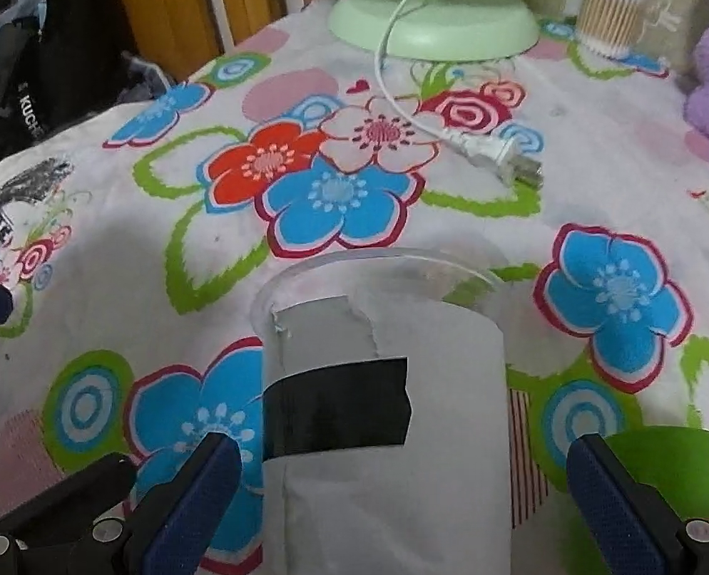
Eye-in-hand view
Tell me: the green cup near (677, 456) or the spot at (527, 370), which is nearer the camera? Tell me briefly. The green cup near (677, 456) is closer to the camera.
The black tape strip near (388, 438) is how far from the green cup near (677, 456)? Tell me briefly. Approximately 8cm.
I'd like the distance from the camera to the spot at (115, 367). Tell me briefly. 17cm or so.
the depth at the spot at (150, 71)? Tell me briefly. Approximately 70cm.
Which one is closer up, the black tape strip near (388, 438) or the spot at (138, 469)? Tell me briefly. I'd say the black tape strip near (388, 438).
Compare the depth of the spot at (202, 23) and the spot at (463, 159); which is closer to the camera? Tell me briefly. Looks like the spot at (463, 159).
Are the camera and the spot at (515, 102) separated by more than 10cm? Yes
